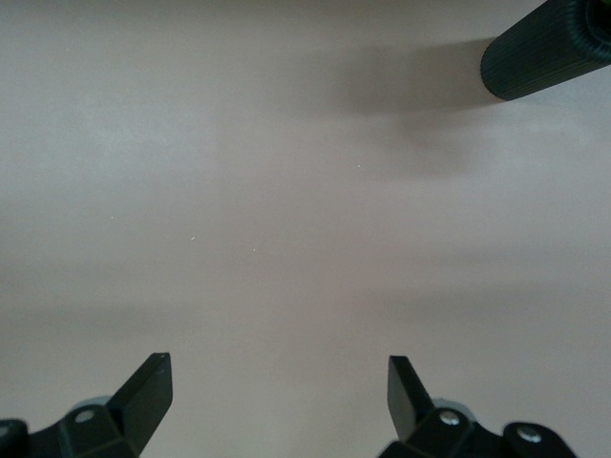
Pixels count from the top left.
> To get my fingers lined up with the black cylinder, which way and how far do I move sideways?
0.279 m to the right
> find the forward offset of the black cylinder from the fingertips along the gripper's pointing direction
about 0.247 m
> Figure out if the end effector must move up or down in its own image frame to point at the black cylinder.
up
